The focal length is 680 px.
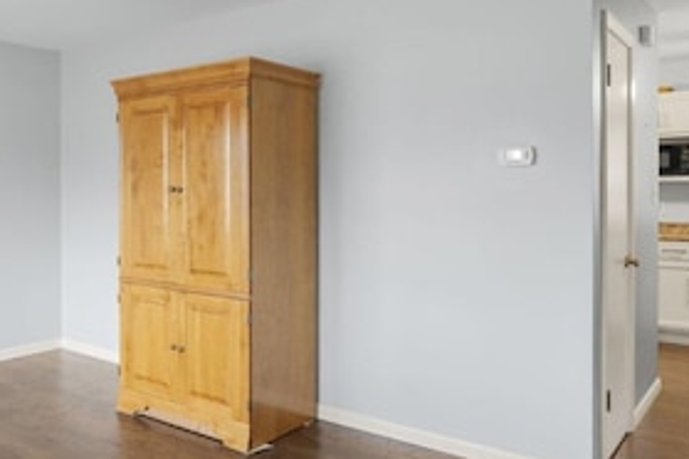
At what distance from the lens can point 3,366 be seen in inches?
189

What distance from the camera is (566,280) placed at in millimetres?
3588

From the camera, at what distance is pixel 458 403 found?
3.87 metres

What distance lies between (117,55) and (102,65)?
7.4 inches

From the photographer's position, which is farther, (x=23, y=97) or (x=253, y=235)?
(x=23, y=97)

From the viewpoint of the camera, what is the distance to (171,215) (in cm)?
389

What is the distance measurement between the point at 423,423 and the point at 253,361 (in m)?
0.99

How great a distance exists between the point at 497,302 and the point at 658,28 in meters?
2.95

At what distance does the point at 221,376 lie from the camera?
148 inches

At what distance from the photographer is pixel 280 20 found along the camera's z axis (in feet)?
14.1

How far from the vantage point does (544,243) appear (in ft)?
11.9

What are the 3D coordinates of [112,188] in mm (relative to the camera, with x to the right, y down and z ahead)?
(-1855, -327, 5139)

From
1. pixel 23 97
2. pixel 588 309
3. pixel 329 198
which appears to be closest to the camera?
pixel 588 309

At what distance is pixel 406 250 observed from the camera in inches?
157

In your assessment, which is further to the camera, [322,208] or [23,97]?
[23,97]

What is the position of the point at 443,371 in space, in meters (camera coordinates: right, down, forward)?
(0.47, 0.74, 3.90)

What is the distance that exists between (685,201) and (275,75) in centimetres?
497

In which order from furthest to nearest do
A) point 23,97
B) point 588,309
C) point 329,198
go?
point 23,97, point 329,198, point 588,309

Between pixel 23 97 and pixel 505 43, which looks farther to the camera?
pixel 23 97

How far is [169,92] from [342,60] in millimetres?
1046

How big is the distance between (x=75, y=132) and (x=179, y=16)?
1.53m

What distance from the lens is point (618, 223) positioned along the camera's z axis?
4.05 meters

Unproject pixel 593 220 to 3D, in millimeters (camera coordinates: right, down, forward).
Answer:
(1087, -53, 3535)
